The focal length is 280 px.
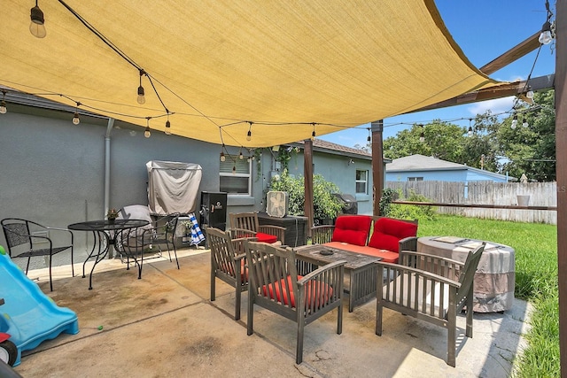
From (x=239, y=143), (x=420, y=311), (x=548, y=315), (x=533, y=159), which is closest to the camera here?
(x=420, y=311)

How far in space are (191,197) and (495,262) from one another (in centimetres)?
539

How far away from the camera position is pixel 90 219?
5.25 meters

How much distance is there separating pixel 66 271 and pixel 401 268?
5.25 meters

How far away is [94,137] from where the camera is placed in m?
5.23

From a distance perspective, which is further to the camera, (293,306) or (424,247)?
(424,247)

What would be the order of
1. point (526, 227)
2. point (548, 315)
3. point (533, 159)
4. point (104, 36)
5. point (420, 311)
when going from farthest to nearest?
point (533, 159) → point (526, 227) → point (548, 315) → point (420, 311) → point (104, 36)

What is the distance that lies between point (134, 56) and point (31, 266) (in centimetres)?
456

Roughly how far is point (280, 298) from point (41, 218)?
15.4 feet

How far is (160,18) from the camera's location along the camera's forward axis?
1.81m

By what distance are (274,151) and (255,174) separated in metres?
0.92

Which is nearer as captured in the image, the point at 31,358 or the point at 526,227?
the point at 31,358

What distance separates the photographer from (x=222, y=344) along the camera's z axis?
2.62 metres

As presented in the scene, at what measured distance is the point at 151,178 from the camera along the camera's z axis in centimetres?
561

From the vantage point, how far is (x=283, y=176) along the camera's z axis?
26.3 ft

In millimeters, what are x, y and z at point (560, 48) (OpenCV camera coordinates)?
(1634, -832, 1631)

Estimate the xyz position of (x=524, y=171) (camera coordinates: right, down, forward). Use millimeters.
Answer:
(14136, -1041, 16234)

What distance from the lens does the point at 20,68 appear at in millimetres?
2564

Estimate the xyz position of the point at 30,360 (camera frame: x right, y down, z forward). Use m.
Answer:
(-2.15, 1.46, 2.34)

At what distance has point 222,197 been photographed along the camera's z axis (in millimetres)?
6457

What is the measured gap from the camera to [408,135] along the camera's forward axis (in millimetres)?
29531

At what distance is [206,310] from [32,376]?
5.12ft
